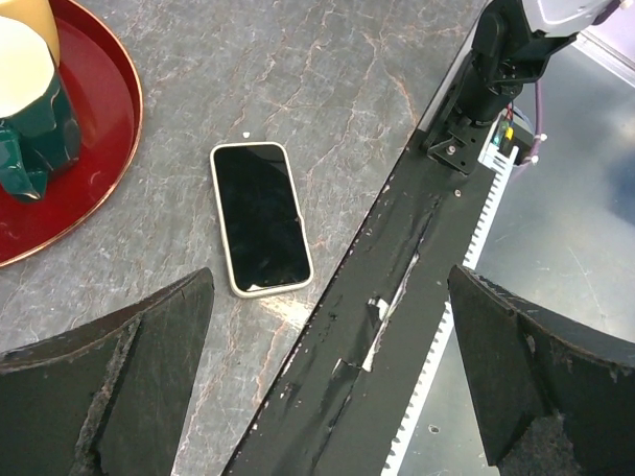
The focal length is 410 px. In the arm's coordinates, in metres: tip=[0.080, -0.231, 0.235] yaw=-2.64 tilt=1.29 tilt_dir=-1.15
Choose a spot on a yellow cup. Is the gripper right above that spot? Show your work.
Yellow cup: pixel (22, 1)
Where the gripper would land: (263, 349)
Gap right in the picture ≈ -0.200 m
Gap up in the picture ≈ 0.226 m
Picture right, in the arm's axes = (cos(yaw), sin(yaw)) = (cos(-2.64), sin(-2.64)) = (-0.877, -0.481)
Picture up, in the arm's axes = (-sin(yaw), cos(yaw)) = (0.481, -0.877)
Move = gap right * picture right + gap up * picture up = -0.200 * (-0.877, -0.481) + 0.226 * (0.481, -0.877) = (0.284, -0.102) m
New position = tip + move = (0.080, -0.231) + (0.284, -0.102) = (0.364, -0.333) m
Distance to move = sqrt(0.284^2 + (-0.102)^2) = 0.302 m
Lined up (within 0.02 m)? 0.302 >= 0.02, so no
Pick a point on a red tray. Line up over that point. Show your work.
Red tray: pixel (98, 73)
Where the gripper would land: (263, 349)
Gap right in the picture ≈ -0.177 m
Gap up in the picture ≈ 0.251 m
Picture right, in the arm's axes = (cos(yaw), sin(yaw)) = (cos(-2.64), sin(-2.64)) = (-0.877, -0.481)
Picture up, in the arm's axes = (-sin(yaw), cos(yaw)) = (0.481, -0.877)
Move = gap right * picture right + gap up * picture up = -0.177 * (-0.877, -0.481) + 0.251 * (0.481, -0.877) = (0.276, -0.135) m
New position = tip + move = (0.080, -0.231) + (0.276, -0.135) = (0.356, -0.366) m
Distance to move = sqrt(0.276^2 + (-0.135)^2) = 0.307 m
Lined up already (within 0.02 m)? 0.307 >= 0.02, so no
